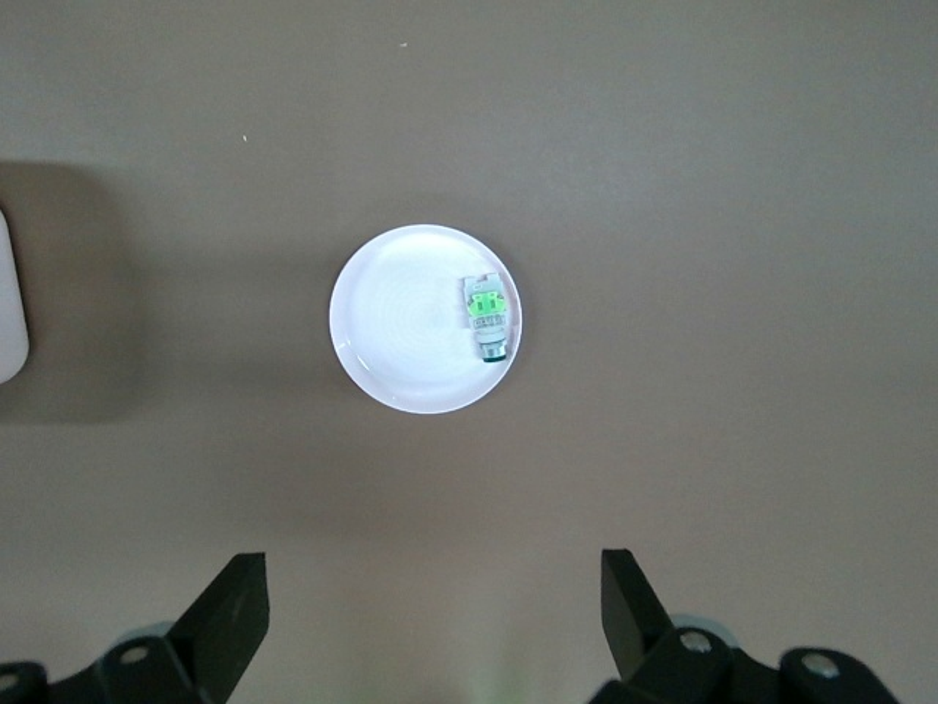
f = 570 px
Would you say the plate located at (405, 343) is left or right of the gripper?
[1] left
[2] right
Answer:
1
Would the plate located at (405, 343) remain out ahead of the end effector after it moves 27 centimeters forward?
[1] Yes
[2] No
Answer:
1
